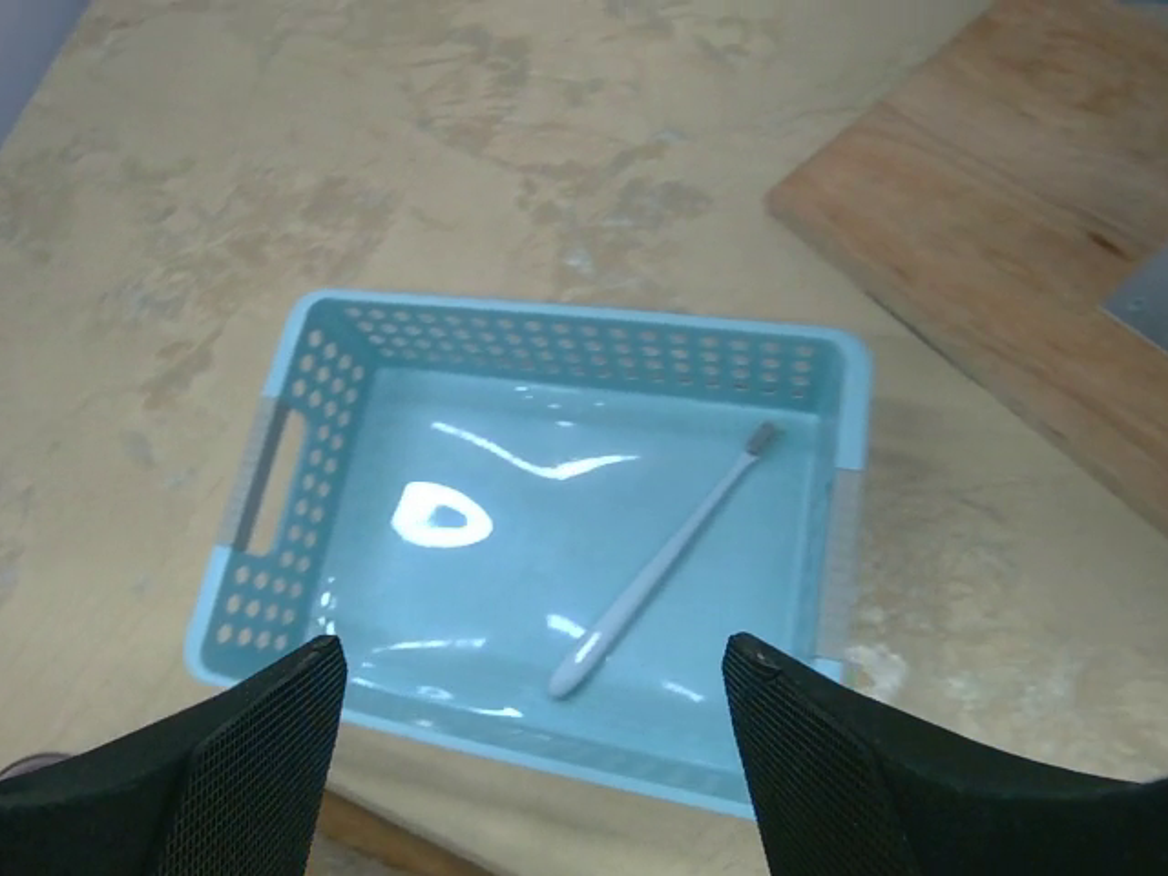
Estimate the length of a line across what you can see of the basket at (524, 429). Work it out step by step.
Actual size ~ 29.5 cm
Edges: (248, 447), (851, 588)
Size in pixels = sqrt((851 - 248)**2 + (588 - 447)**2) = 619 px
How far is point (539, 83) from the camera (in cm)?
54.9
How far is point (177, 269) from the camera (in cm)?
57.5
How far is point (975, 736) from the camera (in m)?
0.364
